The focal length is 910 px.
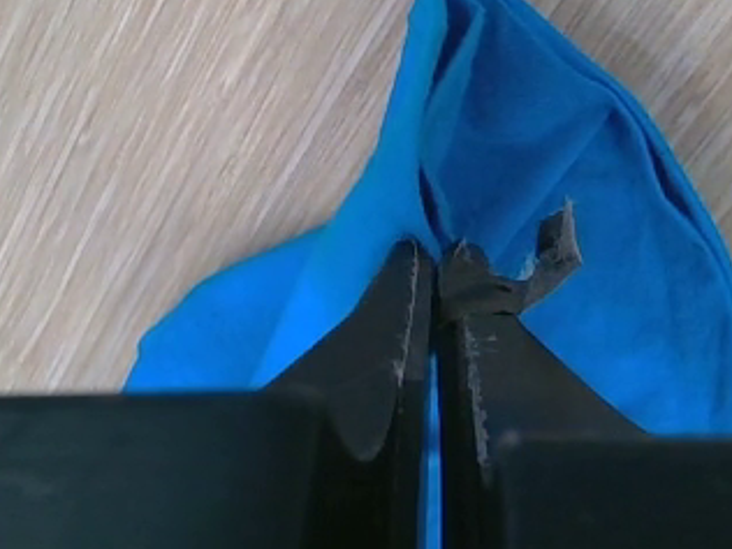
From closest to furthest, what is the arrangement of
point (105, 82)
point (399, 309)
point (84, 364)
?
point (399, 309) < point (105, 82) < point (84, 364)

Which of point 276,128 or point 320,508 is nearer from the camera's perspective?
point 320,508

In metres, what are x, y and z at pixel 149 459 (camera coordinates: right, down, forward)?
(-0.008, 0.007, 0.035)

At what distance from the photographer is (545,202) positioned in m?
0.237

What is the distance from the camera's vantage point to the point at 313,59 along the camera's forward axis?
0.272 metres

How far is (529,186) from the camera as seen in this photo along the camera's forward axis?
0.766 ft

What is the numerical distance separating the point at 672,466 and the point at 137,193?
30.2cm

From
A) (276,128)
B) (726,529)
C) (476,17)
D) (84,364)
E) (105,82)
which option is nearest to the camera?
(726,529)

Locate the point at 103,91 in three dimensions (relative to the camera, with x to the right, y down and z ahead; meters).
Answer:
(-0.090, -0.063, 0.317)

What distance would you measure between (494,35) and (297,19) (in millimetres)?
73

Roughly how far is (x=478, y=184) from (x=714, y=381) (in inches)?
3.18

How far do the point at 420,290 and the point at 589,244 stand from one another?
0.417 feet

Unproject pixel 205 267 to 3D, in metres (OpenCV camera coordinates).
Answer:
(-0.053, -0.003, 0.314)

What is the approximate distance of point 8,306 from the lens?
367 mm

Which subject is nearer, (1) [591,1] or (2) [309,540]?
(2) [309,540]

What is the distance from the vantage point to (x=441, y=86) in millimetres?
221

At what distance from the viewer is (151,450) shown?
3.6 centimetres

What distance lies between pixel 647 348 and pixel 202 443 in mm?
222

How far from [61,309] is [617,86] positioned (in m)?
0.227

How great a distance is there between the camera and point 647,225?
23.1 centimetres

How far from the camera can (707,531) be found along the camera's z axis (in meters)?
0.032

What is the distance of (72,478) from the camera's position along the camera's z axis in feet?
0.115

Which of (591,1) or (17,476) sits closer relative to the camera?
(17,476)
